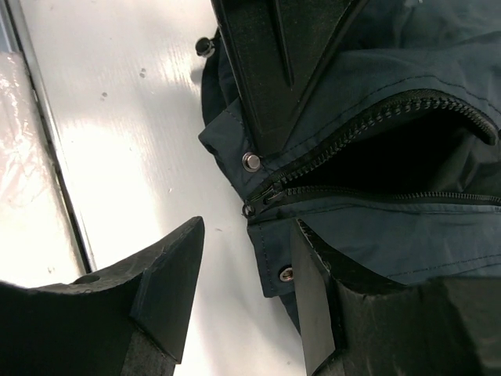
<question>If this image were rotated 180 degrees, on which side of the zipper slider seen at (254, 207) would the zipper teeth seen at (418, 103) be, right or left?</question>
<answer>left</answer>
<question>To crop the zipper slider seen at (254, 207) out of this picture while leaving the zipper teeth seen at (418, 103) in, which edge, left or right, should the crop come from?</question>
<answer>left</answer>
